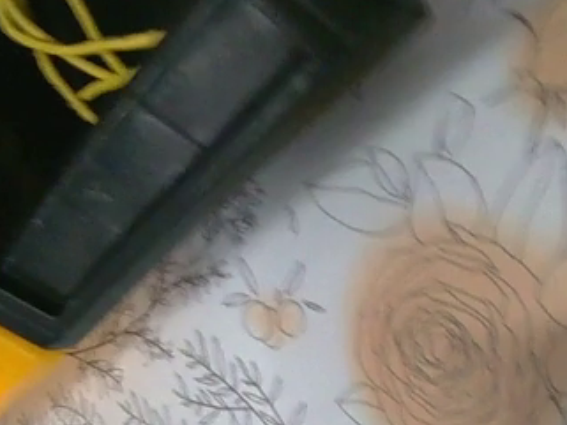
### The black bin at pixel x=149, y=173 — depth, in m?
About 0.127 meters from the camera.

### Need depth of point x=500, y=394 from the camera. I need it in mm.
120 millimeters or so.

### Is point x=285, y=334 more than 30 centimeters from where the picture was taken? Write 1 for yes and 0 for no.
0

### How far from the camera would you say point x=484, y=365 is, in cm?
Looks like 12.2 centimeters.

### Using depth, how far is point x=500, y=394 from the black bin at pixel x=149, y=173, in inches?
About 2.9 inches, straight-line.

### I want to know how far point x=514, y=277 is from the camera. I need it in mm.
It's roughly 118 millimeters from the lens.

